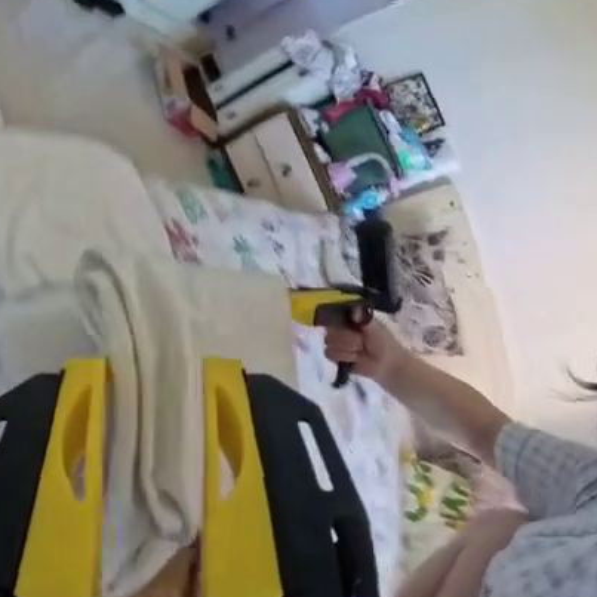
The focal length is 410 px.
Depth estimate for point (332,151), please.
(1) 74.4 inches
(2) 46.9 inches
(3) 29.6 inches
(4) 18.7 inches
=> 1
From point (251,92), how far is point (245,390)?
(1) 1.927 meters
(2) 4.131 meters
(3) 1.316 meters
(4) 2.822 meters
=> 1
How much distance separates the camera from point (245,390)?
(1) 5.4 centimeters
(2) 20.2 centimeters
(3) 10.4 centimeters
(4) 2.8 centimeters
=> 3
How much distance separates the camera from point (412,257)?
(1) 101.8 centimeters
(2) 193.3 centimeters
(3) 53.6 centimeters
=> 2
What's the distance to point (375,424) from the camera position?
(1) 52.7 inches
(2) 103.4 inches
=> 1
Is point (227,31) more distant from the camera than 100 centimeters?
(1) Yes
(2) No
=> 1
